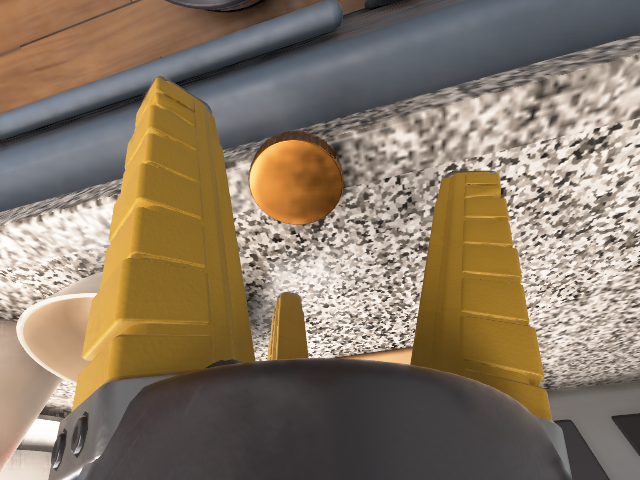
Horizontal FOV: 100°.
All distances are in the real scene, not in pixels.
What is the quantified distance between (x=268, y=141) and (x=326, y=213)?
5.6 cm

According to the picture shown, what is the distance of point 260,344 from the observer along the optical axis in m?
0.303

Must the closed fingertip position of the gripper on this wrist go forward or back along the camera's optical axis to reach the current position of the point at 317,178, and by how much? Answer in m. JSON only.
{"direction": "forward", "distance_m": 0.026}

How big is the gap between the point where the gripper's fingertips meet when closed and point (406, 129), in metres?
0.078

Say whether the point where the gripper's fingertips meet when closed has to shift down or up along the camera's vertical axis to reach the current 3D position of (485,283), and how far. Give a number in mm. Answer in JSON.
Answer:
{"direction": "down", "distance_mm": 25}

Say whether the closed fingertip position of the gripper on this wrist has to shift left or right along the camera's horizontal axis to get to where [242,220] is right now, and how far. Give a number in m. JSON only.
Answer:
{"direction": "left", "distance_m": 0.054}

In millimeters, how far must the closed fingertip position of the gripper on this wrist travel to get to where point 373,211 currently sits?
72

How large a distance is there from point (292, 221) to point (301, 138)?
54 millimetres

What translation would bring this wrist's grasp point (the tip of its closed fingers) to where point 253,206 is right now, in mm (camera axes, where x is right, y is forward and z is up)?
(-45, 55, 11)

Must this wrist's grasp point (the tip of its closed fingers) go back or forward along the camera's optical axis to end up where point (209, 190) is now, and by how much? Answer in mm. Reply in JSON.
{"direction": "back", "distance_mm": 63}

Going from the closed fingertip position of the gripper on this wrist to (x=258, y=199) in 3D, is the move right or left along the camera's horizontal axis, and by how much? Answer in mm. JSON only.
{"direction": "left", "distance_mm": 36}

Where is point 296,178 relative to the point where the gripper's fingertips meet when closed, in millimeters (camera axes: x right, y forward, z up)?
(-12, 26, 24)

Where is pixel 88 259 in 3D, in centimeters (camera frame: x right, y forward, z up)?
(-18.9, 22.0, -1.6)

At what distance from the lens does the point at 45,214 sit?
0.195 m

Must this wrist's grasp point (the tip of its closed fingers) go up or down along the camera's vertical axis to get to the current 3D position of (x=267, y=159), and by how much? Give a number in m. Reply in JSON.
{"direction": "up", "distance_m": 0.033}

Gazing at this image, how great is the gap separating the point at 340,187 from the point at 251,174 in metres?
0.054

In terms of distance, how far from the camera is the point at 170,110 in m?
0.080

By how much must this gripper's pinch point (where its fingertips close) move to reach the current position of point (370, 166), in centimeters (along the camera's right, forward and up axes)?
(3.5, 3.7, 3.4)

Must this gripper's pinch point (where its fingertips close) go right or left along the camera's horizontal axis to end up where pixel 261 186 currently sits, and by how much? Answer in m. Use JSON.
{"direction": "left", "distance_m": 0.033}

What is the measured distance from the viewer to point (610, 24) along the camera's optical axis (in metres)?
0.176
